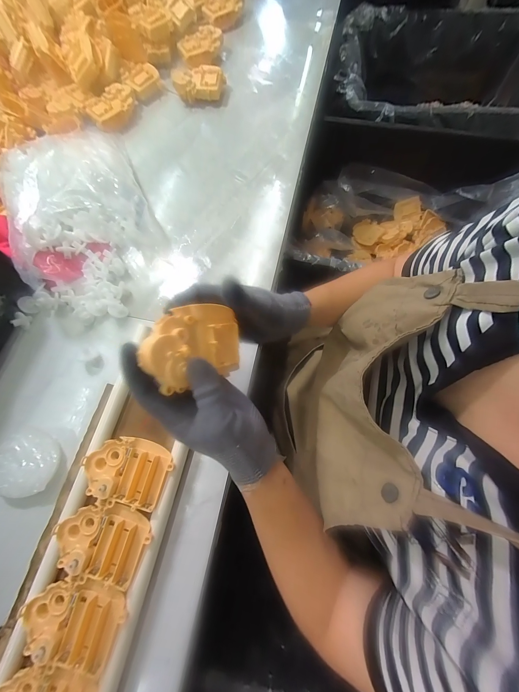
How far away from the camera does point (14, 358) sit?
1.330 feet

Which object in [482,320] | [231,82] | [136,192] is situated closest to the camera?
[482,320]

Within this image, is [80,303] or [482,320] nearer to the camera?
[482,320]

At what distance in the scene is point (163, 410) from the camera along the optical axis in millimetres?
211

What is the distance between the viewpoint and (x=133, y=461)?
0.325m

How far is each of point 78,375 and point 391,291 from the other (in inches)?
17.23

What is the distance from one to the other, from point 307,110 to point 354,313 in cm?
50.3

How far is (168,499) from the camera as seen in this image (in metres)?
0.311

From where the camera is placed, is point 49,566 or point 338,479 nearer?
point 338,479

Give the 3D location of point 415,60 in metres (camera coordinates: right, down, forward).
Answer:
(0.531, -0.970, 0.891)

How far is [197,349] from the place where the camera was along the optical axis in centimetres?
22.8

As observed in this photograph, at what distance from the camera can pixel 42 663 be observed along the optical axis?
258mm

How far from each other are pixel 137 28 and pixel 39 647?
990 mm

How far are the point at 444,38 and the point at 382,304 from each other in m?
1.208

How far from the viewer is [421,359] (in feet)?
0.780

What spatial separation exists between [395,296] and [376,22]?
108.3cm

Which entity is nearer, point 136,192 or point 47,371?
point 47,371

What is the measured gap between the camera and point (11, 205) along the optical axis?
384 mm

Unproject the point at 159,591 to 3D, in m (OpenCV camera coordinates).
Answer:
(-0.115, 0.282, 0.302)

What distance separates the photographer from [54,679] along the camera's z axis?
0.863 feet

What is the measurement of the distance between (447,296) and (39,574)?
0.500 m

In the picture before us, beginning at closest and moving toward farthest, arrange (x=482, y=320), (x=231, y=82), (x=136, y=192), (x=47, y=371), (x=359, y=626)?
1. (x=482, y=320)
2. (x=359, y=626)
3. (x=47, y=371)
4. (x=136, y=192)
5. (x=231, y=82)

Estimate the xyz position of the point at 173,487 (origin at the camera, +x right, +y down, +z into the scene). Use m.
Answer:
(-0.103, 0.170, 0.315)
